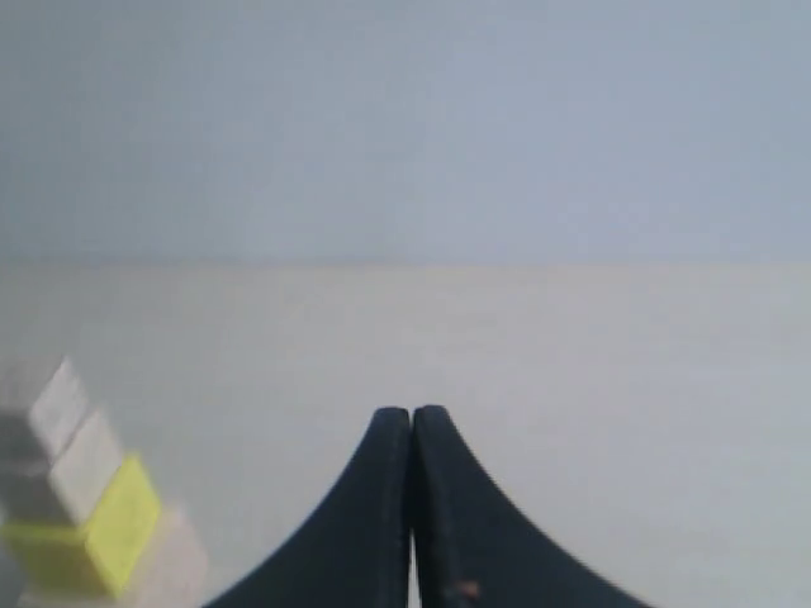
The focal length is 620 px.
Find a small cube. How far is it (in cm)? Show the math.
Location: (43, 398)
Edges: (44, 360), (44, 460)
Size in the image = 460 − 360 = 100 px
Actual size ≈ 5.5 cm
Distance = focal length × actual size ÷ size in the image = 620 × 5.5 ÷ 100 = 34.1 cm
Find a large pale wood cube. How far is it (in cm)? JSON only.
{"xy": [167, 579], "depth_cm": 44.0}
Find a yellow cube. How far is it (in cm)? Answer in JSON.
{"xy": [89, 560], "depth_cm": 38.2}
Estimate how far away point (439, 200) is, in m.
0.72
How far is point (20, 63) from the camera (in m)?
0.68
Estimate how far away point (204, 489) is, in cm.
55.8
